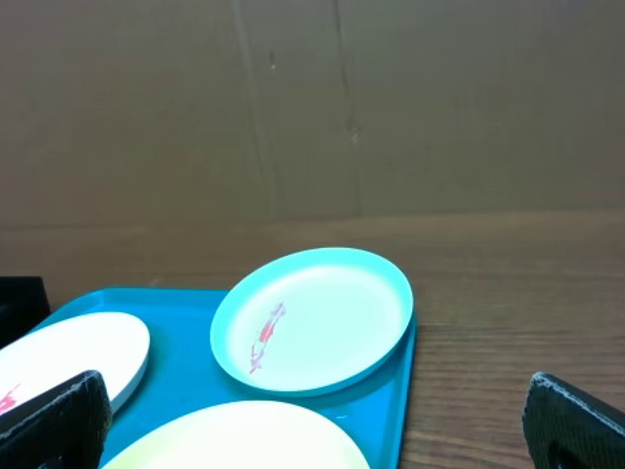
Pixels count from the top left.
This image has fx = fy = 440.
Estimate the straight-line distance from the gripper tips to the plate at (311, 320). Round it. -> About 32 cm
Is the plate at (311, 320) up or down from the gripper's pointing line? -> Down
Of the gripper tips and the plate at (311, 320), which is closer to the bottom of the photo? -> The gripper tips
